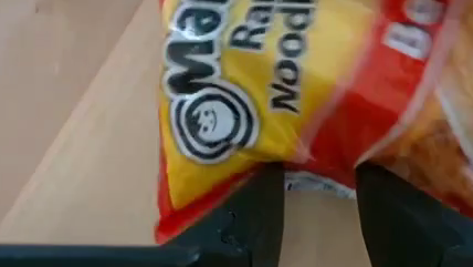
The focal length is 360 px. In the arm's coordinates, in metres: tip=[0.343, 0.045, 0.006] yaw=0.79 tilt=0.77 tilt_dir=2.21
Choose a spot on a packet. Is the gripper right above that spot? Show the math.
Packet: at (350, 57)
Where the gripper would land: (319, 172)
Gap right in the picture ≈ -0.001 m
Gap up in the picture ≈ 0.018 m
Picture right, in the arm's axes = (cos(yaw), sin(yaw)) = (cos(0.79), sin(0.79)) = (0.704, 0.710)
Picture up, in the arm's axes = (-sin(yaw), cos(yaw)) = (-0.710, 0.704)
Move = gap right × picture right + gap up × picture up = -0.001 × (0.704, 0.710) + 0.018 × (-0.710, 0.704) = (-0.013, 0.012) m
Target = tip + move = (0.343, 0.045) + (-0.013, 0.012) = (0.330, 0.057) m
Distance to move = √((-0.013)² + 0.012²) = 0.018 m
Lined up (within 0.02 m)? 0.018 < 0.02, so yes
